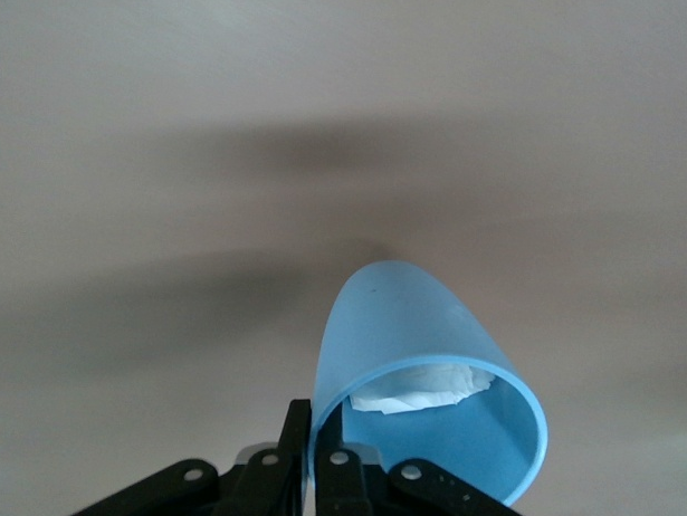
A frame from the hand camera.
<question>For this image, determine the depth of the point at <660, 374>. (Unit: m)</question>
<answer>0.416 m</answer>
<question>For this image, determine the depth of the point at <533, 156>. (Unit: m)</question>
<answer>0.304 m</answer>
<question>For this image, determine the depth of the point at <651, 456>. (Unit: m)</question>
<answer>0.467 m</answer>
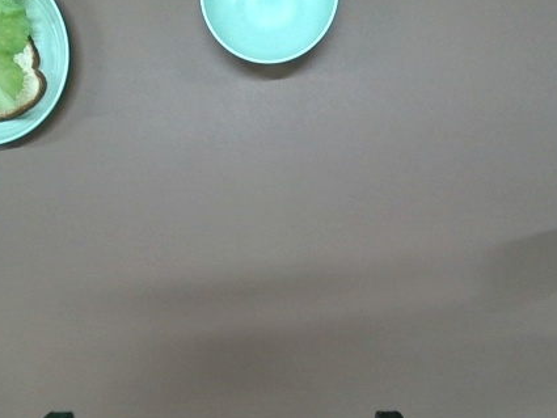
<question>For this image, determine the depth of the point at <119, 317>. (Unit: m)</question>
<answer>0.584 m</answer>
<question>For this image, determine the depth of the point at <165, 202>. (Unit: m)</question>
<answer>0.574 m</answer>
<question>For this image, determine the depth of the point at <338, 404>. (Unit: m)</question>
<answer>0.602 m</answer>
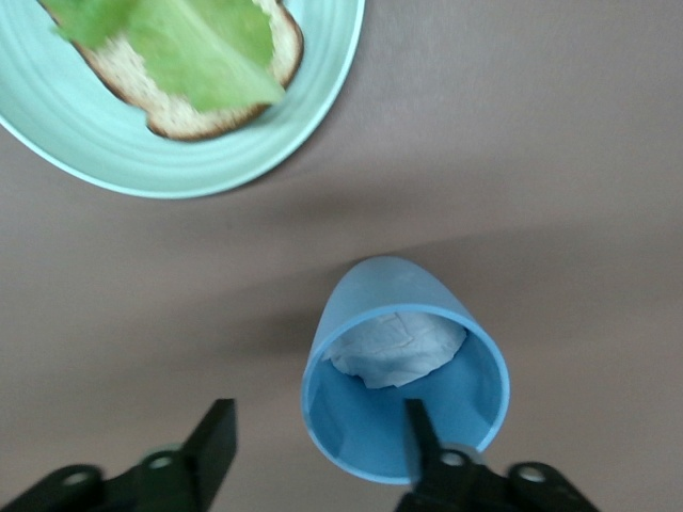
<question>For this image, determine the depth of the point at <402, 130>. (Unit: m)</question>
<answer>0.229 m</answer>
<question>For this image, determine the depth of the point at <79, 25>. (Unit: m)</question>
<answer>0.182 m</answer>
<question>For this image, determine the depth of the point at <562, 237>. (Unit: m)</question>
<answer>0.246 m</answer>
